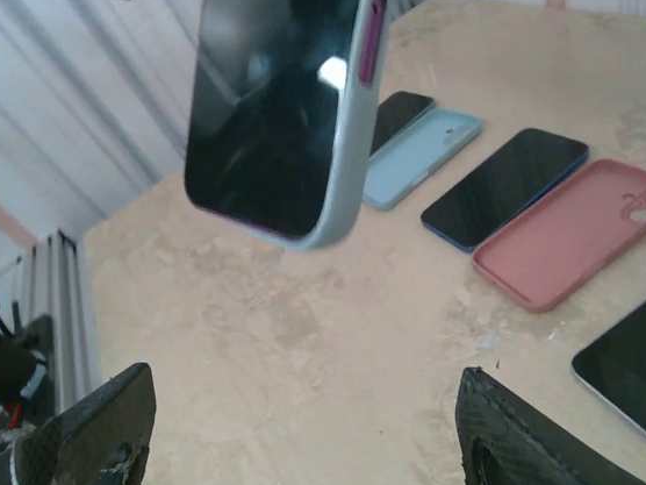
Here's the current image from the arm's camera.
the surface at (396, 297) distance from lens	389mm
the surface at (149, 31) z-depth	664mm
true distance the surface at (576, 329) to the surface at (14, 34)	732mm
the surface at (530, 383) depth	303mm
the surface at (576, 329) range from camera	315mm
the surface at (496, 206)-the surface at (497, 143) closer to camera	The surface at (496, 206)
the surface at (14, 34) distance to camera	590mm
